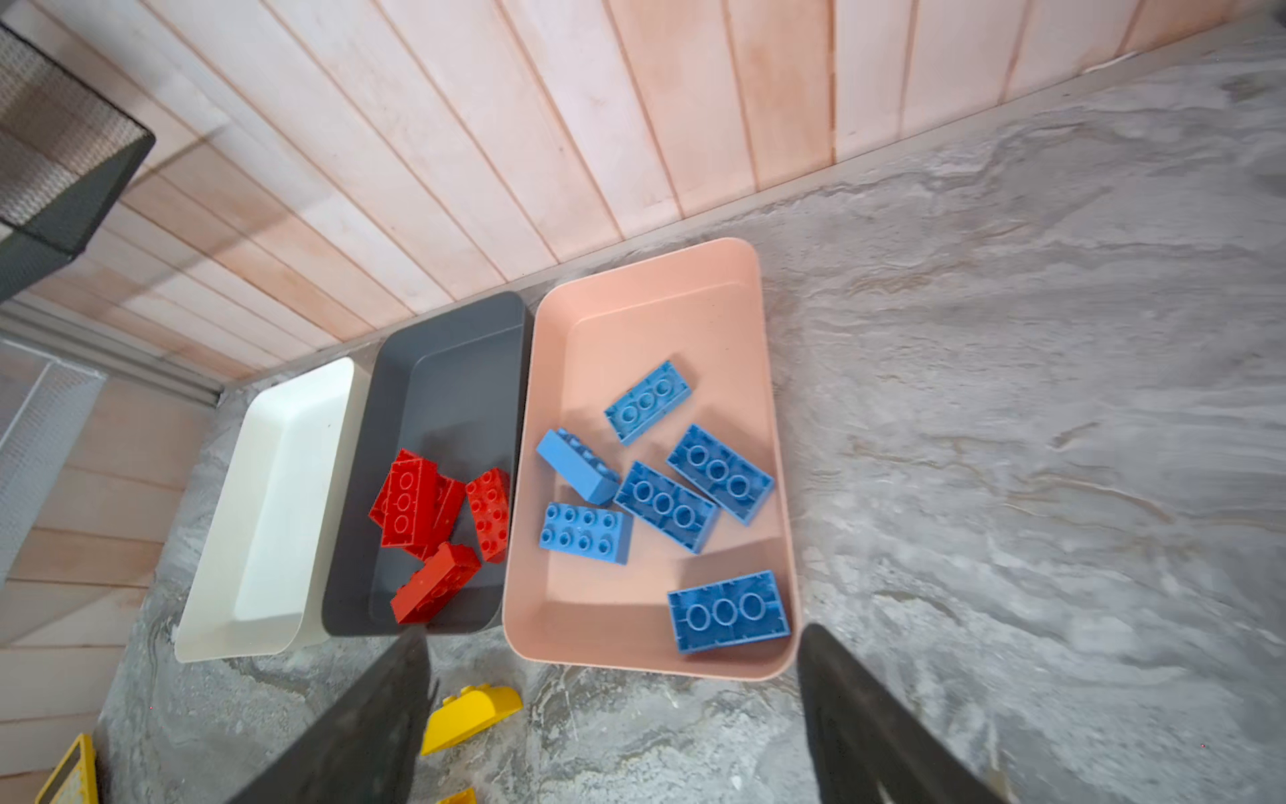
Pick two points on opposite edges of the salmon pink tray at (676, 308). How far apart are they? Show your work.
Real size: about 18.9 cm
Edge pixels: (522, 440), (781, 463)
Size in pixels = sqrt((781 - 522)^2 + (463 - 440)^2) = 260 px
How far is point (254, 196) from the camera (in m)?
0.43
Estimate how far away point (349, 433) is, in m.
0.46
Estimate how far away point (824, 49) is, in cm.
32.1
